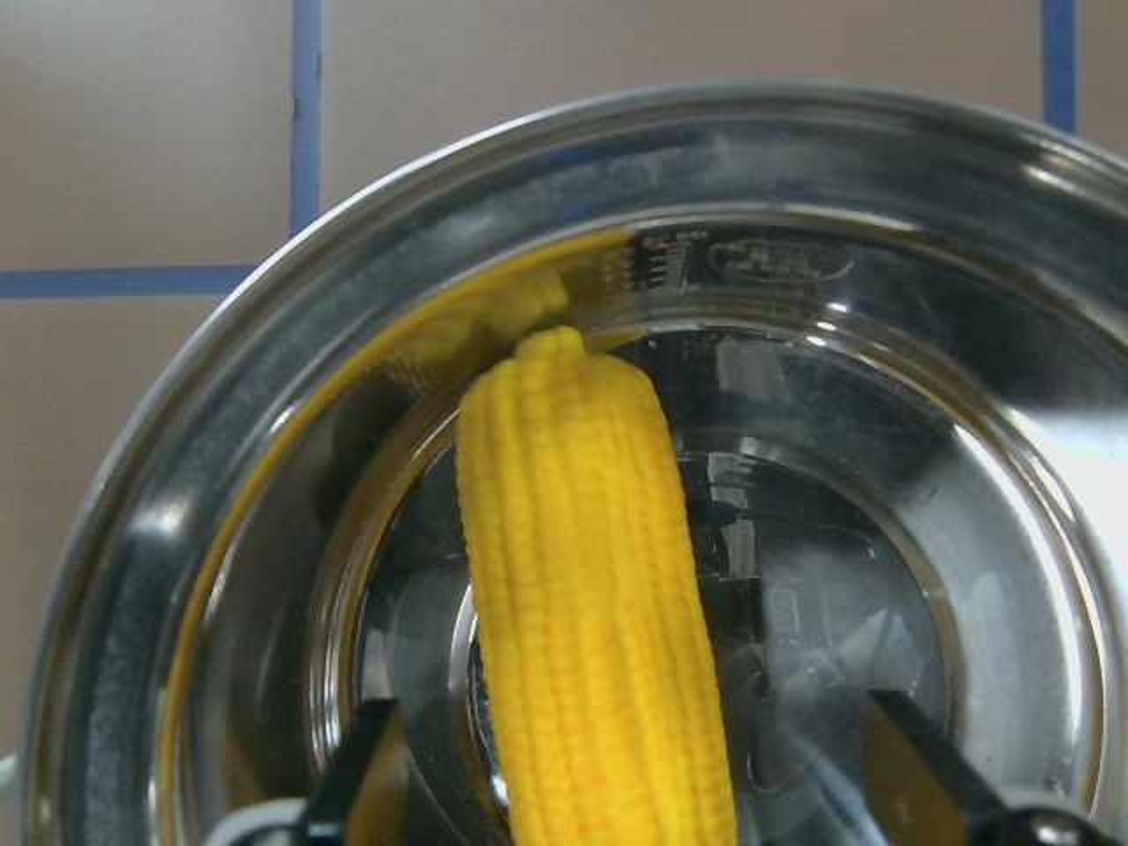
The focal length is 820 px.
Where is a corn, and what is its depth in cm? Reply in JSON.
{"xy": [601, 677], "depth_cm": 16.6}
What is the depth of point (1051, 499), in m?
0.187
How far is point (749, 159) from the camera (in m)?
0.138
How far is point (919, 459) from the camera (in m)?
0.204
